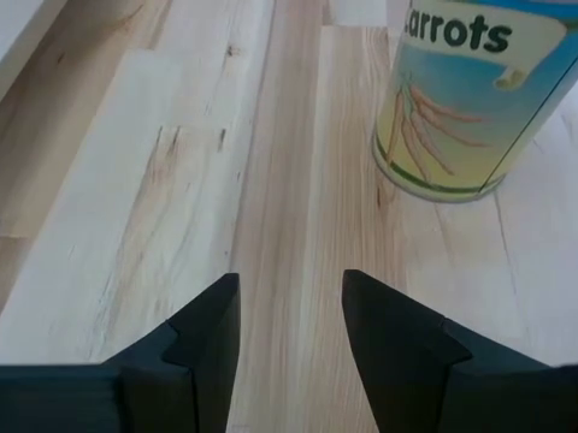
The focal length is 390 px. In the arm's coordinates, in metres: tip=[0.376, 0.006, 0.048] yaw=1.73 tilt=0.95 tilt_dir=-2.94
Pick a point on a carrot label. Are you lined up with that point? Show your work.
Carrot label: at (473, 96)
Where the gripper would land if lowered straight down: (289, 347)
Error right in the picture ≈ 0.070 m
Error up in the picture ≈ 0.068 m
Picture right, in the arm's axes = (cos(yaw), sin(yaw)) = (cos(1.73), sin(1.73)) = (-0.159, 0.987)
Picture up, in the arm's axes = (-sin(yaw), cos(yaw)) = (-0.987, -0.159)
Move = error right · picture right + error up · picture up = 0.070 · (-0.159, 0.987) + 0.068 · (-0.987, -0.159) = (-0.078, 0.058) m
Goal = tip + move = (0.376, 0.006) + (-0.078, 0.058) = (0.298, 0.064) m
Distance to move = √((-0.078)² + 0.058²) = 0.097 m
Lined up (within 0.02 m)? 0.097 ≥ 0.02, so no
